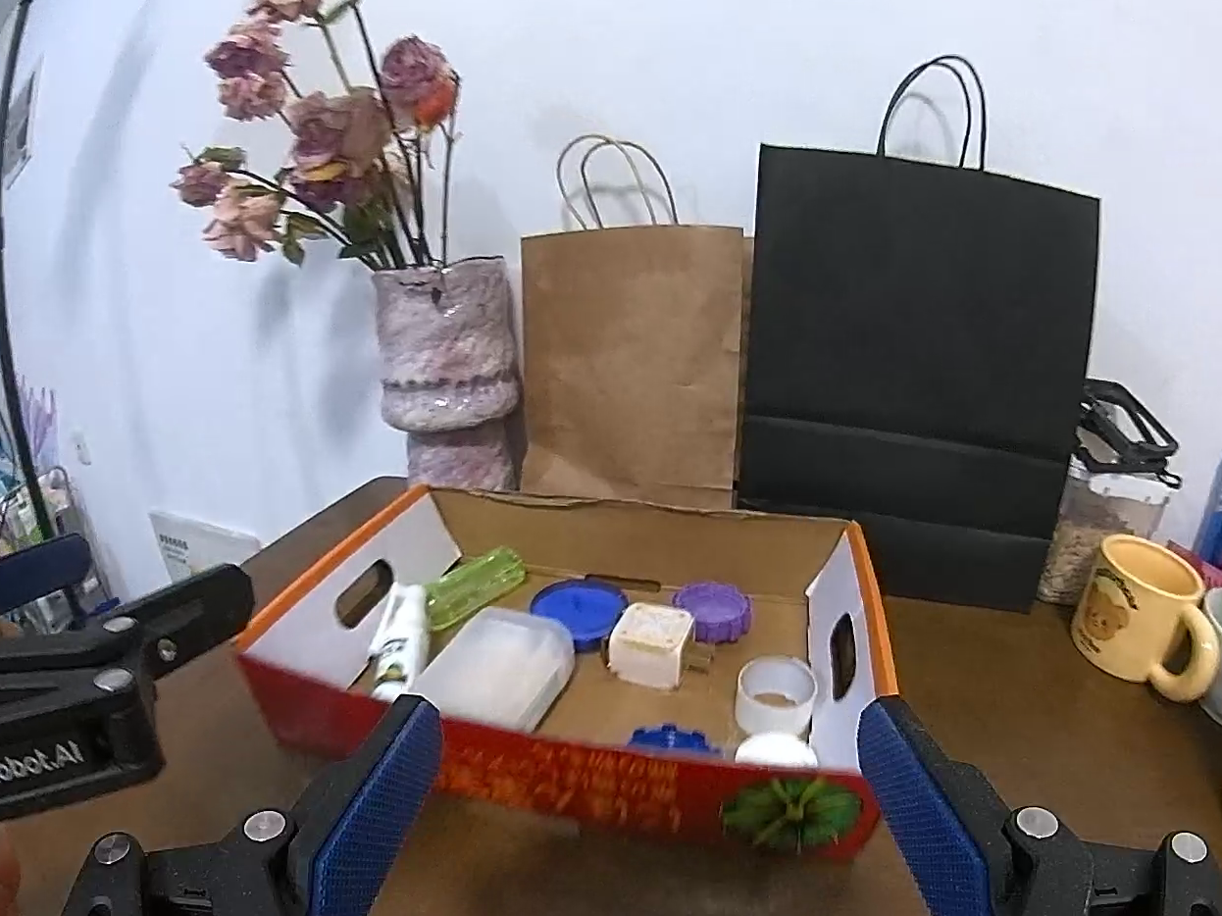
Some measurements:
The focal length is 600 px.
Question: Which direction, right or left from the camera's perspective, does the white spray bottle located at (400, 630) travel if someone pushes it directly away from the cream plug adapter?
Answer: Left

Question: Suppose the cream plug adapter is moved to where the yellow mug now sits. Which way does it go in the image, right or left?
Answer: Right

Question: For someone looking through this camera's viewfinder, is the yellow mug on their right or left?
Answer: Right

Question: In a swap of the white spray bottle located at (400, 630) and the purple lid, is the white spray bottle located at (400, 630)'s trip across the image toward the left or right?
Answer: Right

